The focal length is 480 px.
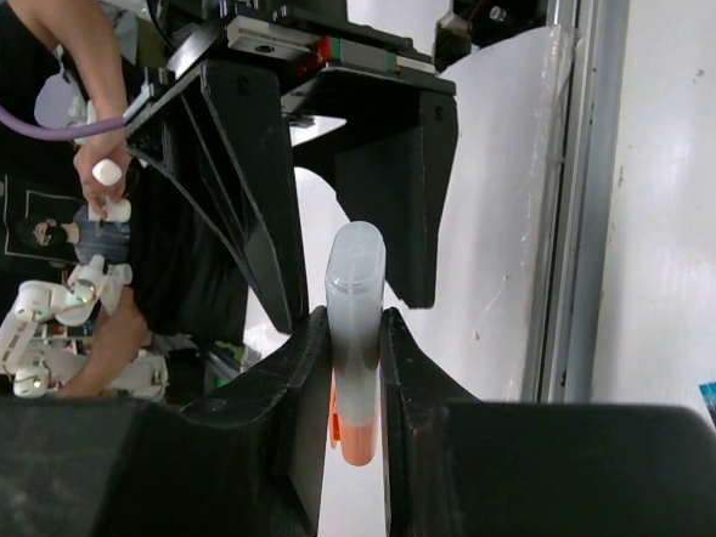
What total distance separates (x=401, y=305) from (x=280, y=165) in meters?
0.332

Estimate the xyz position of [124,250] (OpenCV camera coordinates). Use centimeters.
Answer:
(-43.9, -3.3, 90.9)

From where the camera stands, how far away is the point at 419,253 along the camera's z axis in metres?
0.168

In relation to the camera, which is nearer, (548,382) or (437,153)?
(437,153)

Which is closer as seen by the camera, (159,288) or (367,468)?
(367,468)

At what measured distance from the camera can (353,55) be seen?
15.1cm

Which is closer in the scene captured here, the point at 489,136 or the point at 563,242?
the point at 563,242

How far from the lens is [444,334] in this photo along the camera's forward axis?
0.410m

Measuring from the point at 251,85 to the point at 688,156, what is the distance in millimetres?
247

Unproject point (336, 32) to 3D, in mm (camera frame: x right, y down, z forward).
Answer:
(-7, -75, 150)

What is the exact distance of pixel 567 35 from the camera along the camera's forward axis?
12.90 inches

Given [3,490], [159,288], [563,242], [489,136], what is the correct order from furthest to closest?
[159,288] > [489,136] > [563,242] > [3,490]

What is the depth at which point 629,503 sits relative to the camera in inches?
1.16

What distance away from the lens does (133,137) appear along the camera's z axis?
19.7 centimetres

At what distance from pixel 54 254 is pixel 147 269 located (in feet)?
0.523

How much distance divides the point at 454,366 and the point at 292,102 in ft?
0.920

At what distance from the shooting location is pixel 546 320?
0.335 meters

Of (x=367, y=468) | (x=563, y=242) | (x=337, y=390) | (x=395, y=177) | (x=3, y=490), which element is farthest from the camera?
(x=367, y=468)

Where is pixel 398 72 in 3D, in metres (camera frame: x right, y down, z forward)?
(0.014, -0.068, 0.162)

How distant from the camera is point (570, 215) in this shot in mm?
321

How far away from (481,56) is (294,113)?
0.261m

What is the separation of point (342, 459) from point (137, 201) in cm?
65.6

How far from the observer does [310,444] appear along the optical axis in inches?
3.50
